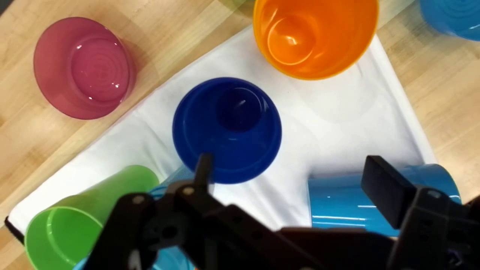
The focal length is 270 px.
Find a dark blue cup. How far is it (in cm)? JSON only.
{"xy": [228, 150], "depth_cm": 26.9}
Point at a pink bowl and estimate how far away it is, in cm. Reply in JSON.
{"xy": [84, 67], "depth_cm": 37.4}
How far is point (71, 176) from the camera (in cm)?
40.3
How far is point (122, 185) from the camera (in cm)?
32.7
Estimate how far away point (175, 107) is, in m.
0.370
